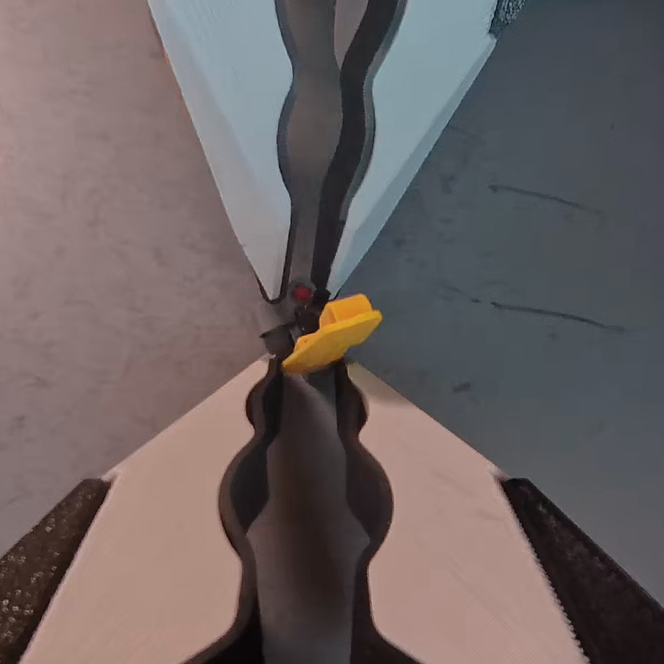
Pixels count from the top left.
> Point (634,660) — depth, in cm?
6.4 centimetres
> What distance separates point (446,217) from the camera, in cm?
18.2 centimetres
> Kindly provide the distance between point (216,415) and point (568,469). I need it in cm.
10.4 centimetres
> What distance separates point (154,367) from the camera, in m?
0.151 metres
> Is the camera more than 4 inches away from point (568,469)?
Yes
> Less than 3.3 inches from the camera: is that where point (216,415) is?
No
